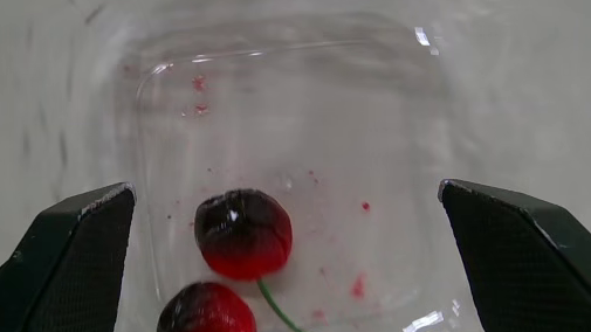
Q1. Quick check: width of the dark cherry at <241, 227>?
A1. 31 mm.

